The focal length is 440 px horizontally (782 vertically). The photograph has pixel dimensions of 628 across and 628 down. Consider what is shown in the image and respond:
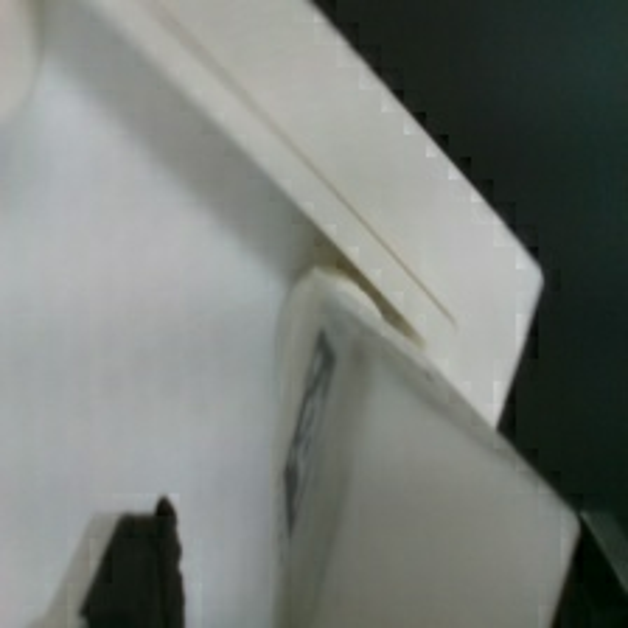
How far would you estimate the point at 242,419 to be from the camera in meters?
0.151

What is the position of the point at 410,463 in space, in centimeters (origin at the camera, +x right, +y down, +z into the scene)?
(1.4, 1.3, 6.6)

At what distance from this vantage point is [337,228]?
0.122 meters

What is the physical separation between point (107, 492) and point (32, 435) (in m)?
0.025

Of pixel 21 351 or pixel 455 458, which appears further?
pixel 21 351

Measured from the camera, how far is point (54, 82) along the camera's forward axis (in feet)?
0.435

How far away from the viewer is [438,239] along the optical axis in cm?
12.6

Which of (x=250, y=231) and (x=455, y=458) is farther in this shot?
(x=250, y=231)

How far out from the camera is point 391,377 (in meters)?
0.064

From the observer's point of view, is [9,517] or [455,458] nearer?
[455,458]

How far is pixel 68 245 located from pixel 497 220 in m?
0.129

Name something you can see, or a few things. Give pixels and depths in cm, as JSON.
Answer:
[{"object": "leg", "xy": [421, 478], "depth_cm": 6.6}]

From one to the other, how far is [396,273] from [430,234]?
1.1 centimetres

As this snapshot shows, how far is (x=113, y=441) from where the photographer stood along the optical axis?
0.476ft

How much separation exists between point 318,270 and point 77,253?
0.075m

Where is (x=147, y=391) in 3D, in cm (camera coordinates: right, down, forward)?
(-5.6, 1.5, 14.5)

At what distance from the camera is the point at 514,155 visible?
0.513 ft

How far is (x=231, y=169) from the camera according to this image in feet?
0.465
